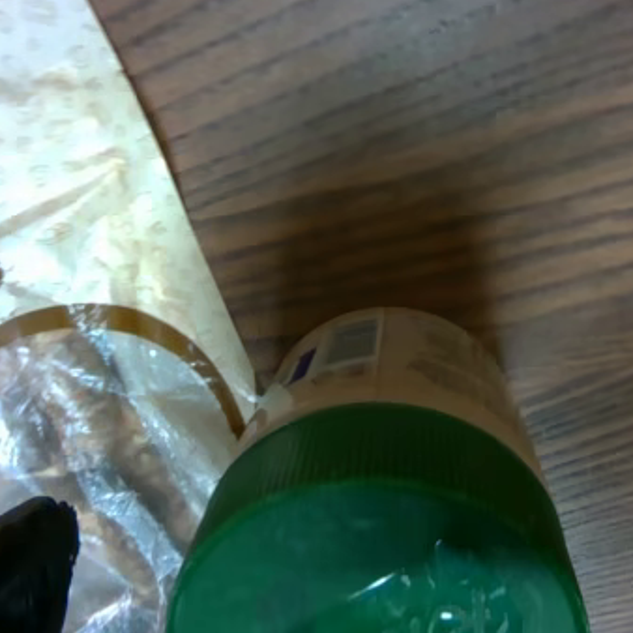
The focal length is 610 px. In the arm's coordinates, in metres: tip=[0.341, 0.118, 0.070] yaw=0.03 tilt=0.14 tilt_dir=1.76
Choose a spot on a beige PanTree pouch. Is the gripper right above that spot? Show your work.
Beige PanTree pouch: pixel (12, 360)
Going straight down, the gripper lands at: (369, 533)
Error right in the picture ≈ -0.089 m
Error up in the picture ≈ 0.007 m
Picture right, in the arm's axes = (cos(yaw), sin(yaw)) = (cos(0.03), sin(0.03)) = (1.000, 0.030)
Picture up, in the arm's axes = (-sin(yaw), cos(yaw)) = (-0.030, 1.000)
Move = error right × picture right + error up × picture up = -0.089 × (1.000, 0.030) + 0.007 × (-0.030, 1.000) = (-0.089, 0.004) m
Goal = tip + move = (0.341, 0.118) + (-0.089, 0.004) = (0.252, 0.122) m
Distance to move = √((-0.089)² + 0.004²) = 0.089 m
Lined up (within 0.02 m)? 0.089 ≥ 0.02, so no
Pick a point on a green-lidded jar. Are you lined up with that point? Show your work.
Green-lidded jar: pixel (379, 545)
Going straight down, the gripper lands at: (369, 533)
Error right in the picture ≈ 0.001 m
Error up in the picture ≈ 0.009 m
Picture right, in the arm's axes = (cos(yaw), sin(yaw)) = (cos(0.03), sin(0.03)) = (1.000, 0.030)
Picture up, in the arm's axes = (-sin(yaw), cos(yaw)) = (-0.030, 1.000)
Move = error right × picture right + error up × picture up = 0.001 × (1.000, 0.030) + 0.009 × (-0.030, 1.000) = (0.001, 0.009) m
Goal = tip + move = (0.341, 0.118) + (0.001, 0.009) = (0.342, 0.127) m
Distance to move = √(0.001² + 0.009²) = 0.009 m
Lined up (within 0.02 m)? 0.009 < 0.02, so yes
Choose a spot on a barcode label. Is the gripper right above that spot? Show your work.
Barcode label: pixel (353, 339)
Going straight down, the gripper lands at: (369, 533)
Error right in the picture ≈ -0.006 m
Error up in the picture ≈ 0.015 m
Picture right, in the arm's axes = (cos(yaw), sin(yaw)) = (cos(0.03), sin(0.03)) = (1.000, 0.030)
Picture up, in the arm's axes = (-sin(yaw), cos(yaw)) = (-0.030, 1.000)
Move = error right × picture right + error up × picture up = -0.006 × (1.000, 0.030) + 0.015 × (-0.030, 1.000) = (-0.006, 0.015) m
Goal = tip + move = (0.341, 0.118) + (-0.006, 0.015) = (0.335, 0.133) m
Distance to move = √((-0.006)² + 0.015²) = 0.016 m
Lined up (within 0.02 m)? 0.016 < 0.02, so yes
